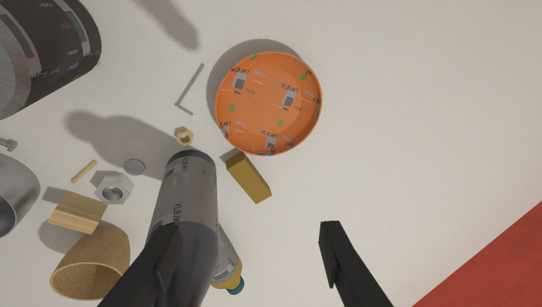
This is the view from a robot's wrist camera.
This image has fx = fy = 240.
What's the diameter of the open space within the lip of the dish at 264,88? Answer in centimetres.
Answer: 11 cm.
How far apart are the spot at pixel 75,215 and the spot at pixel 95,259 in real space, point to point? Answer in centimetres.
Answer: 5 cm.
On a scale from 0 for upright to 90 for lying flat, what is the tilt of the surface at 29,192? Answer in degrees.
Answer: 3°.
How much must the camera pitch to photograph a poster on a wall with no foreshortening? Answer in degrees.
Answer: 56°.
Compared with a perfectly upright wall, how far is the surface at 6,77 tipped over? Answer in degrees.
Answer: 90°.
